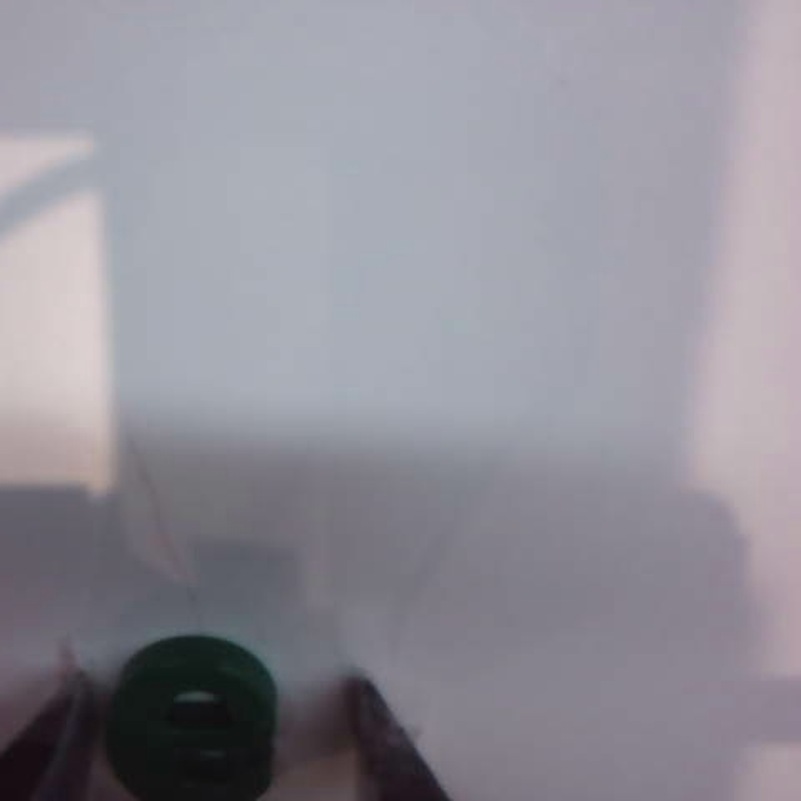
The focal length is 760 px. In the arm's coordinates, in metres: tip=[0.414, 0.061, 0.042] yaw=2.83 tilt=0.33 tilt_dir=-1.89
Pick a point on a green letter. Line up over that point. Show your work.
Green letter: pixel (191, 711)
Spot straight below the gripper: (219, 688)
Error right in the picture: about -0.004 m
Error up in the picture: about -0.004 m
Picture right, in the arm's axes = (cos(yaw), sin(yaw)) = (cos(2.83), sin(2.83)) = (-0.952, 0.307)
Picture up, in the arm's axes = (-sin(yaw), cos(yaw)) = (-0.307, -0.952)
Move = error right * picture right + error up * picture up = -0.004 * (-0.952, 0.307) + (-0.004) * (-0.307, -0.952) = (0.005, 0.003) m
Target = tip + move = (0.414, 0.061) + (0.005, 0.003) = (0.419, 0.064) m
Length of the move = sqrt(0.005^2 + 0.003^2) = 0.006 m
Lined up to begin with (within 0.02 m)? 0.006 < 0.02, so yes
